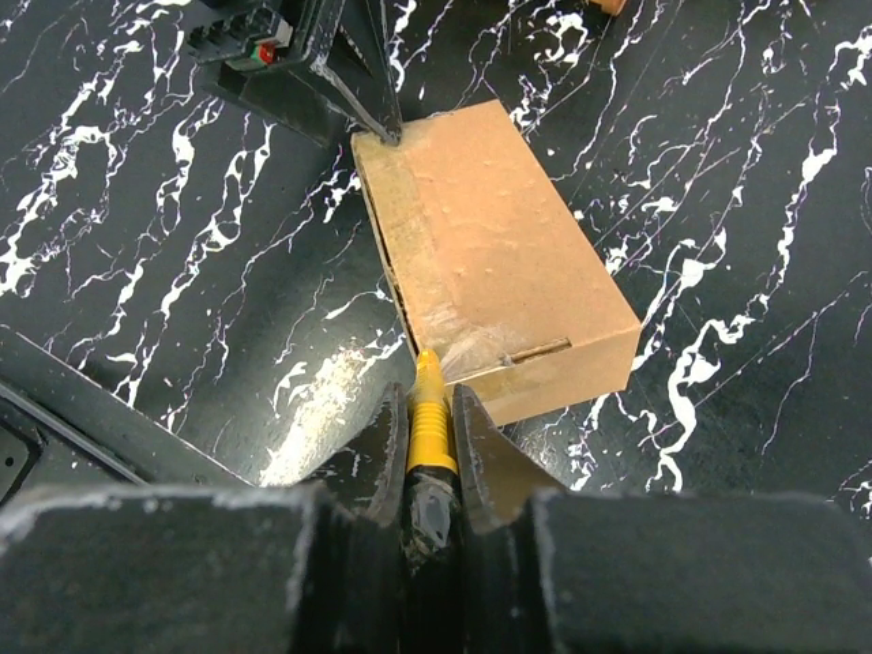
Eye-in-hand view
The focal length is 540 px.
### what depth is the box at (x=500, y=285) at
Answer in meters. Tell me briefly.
Relative to the camera, the box at (x=500, y=285) sits at a depth of 0.23 meters.

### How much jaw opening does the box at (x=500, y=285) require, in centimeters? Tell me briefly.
Side to side, the width of the box at (x=500, y=285) is about 9 centimeters.

